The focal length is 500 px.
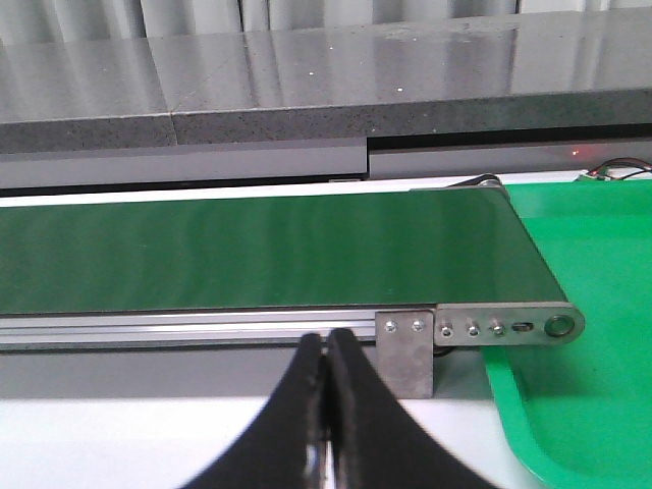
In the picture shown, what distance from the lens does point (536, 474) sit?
234 mm

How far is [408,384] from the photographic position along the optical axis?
1.026 ft

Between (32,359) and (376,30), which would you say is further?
(376,30)

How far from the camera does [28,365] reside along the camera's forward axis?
37.0 cm

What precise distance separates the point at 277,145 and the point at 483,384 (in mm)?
369

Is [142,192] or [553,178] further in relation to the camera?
[142,192]

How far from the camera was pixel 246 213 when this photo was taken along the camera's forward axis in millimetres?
402

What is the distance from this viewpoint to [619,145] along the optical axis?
57.8 cm

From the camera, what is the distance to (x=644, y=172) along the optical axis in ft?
1.851

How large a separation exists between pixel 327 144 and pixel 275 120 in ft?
0.224

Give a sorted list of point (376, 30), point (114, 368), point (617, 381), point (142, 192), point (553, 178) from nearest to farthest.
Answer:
point (617, 381) < point (114, 368) < point (553, 178) < point (142, 192) < point (376, 30)

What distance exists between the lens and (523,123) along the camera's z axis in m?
0.552

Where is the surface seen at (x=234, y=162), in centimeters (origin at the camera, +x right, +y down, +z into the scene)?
(-10.7, -8.5, 60.8)

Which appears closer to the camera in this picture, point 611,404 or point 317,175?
point 611,404

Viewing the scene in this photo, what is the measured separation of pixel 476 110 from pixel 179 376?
405 mm

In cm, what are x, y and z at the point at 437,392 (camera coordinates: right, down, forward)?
(7.3, 10.2, 32.3)

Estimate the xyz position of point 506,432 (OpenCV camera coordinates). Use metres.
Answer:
(0.093, 0.101, 0.257)

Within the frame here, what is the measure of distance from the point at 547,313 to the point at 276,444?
24.6cm

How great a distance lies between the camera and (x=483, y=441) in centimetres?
28.9

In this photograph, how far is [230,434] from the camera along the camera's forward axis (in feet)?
1.001

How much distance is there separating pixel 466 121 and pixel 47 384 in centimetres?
46.4

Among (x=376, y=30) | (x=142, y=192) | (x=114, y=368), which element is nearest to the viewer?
(x=114, y=368)

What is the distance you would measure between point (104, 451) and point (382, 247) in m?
0.213
